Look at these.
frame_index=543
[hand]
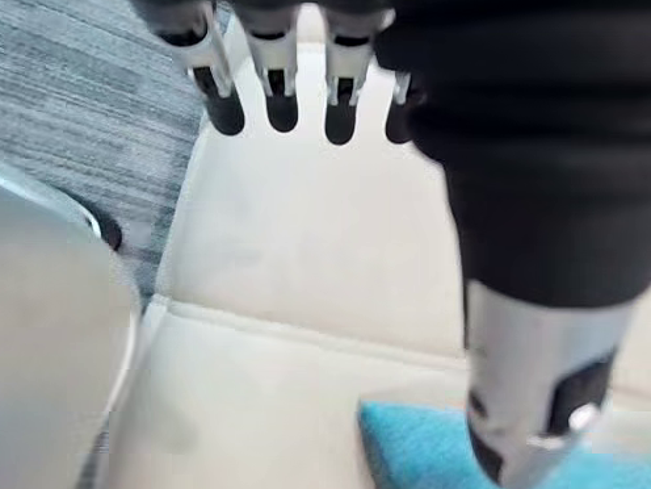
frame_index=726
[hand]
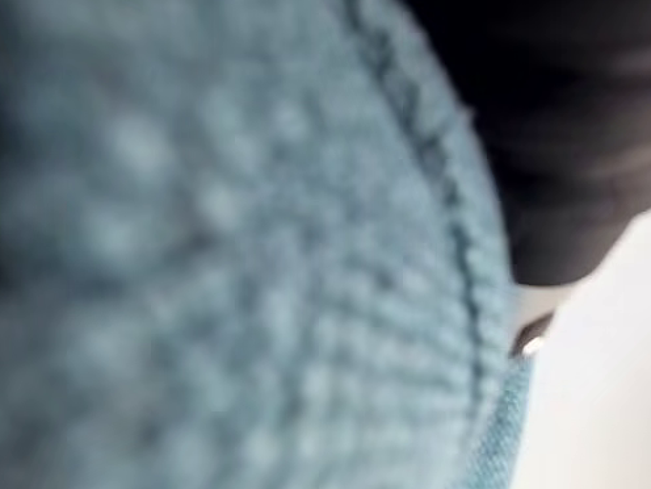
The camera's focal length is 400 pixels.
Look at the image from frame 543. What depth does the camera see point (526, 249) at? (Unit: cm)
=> That's 4.8 centimeters.
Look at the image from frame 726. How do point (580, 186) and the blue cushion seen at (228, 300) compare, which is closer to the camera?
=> The blue cushion seen at (228, 300), it seems.
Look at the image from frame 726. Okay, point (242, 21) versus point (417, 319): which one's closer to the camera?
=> Point (242, 21), it seems.
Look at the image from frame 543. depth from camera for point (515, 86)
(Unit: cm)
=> The camera is 4.5 centimeters from point (515, 86).
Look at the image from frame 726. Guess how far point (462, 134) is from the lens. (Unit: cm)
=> Roughly 5.9 centimeters.
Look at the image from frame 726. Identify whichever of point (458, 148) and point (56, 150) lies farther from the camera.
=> My answer is point (458, 148).
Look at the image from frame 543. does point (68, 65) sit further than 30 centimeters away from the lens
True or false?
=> true
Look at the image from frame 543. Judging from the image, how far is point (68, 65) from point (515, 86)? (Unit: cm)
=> Looks like 63.9 centimeters.
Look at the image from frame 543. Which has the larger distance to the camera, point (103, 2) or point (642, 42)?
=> I think point (103, 2).
